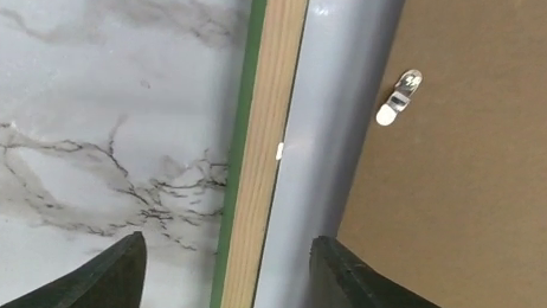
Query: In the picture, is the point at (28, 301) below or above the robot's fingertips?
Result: In the picture, the point at (28, 301) is below the robot's fingertips.
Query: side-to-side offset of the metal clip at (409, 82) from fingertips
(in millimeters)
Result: It's 73mm to the right.
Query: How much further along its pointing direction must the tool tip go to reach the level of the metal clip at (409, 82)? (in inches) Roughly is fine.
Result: Approximately 3in.
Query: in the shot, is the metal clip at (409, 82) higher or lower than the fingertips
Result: In the shot, the metal clip at (409, 82) appears higher than the fingertips.
